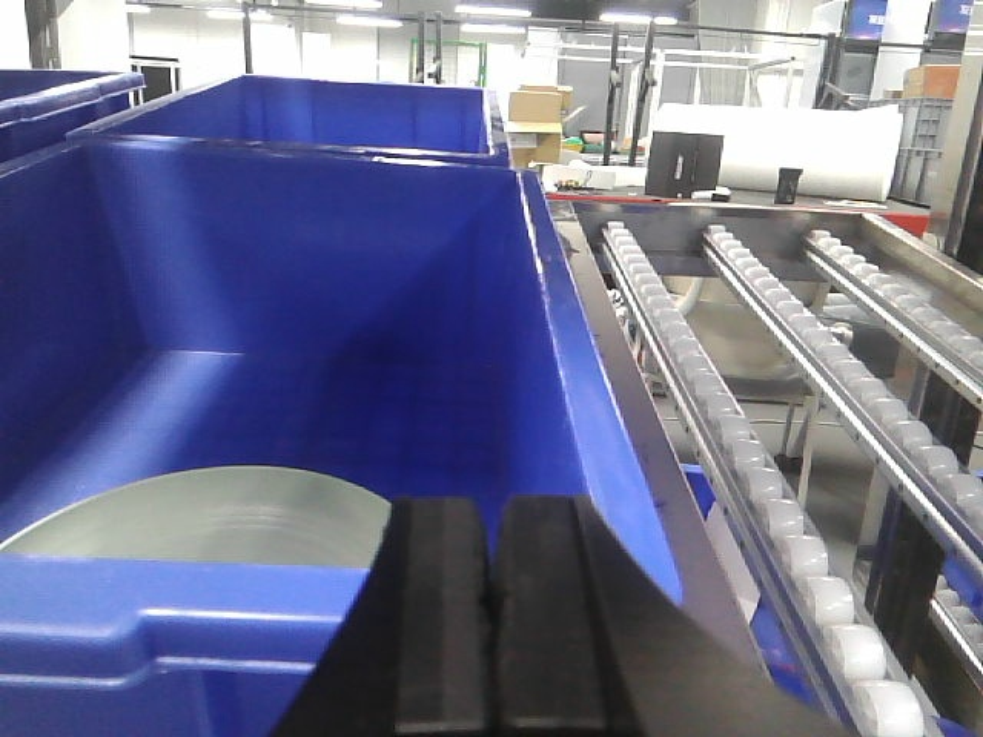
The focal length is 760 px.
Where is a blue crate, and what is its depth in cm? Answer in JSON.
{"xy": [410, 122], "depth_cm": 99.8}
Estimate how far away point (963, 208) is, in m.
0.91
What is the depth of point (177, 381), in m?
0.59
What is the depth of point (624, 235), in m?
1.03
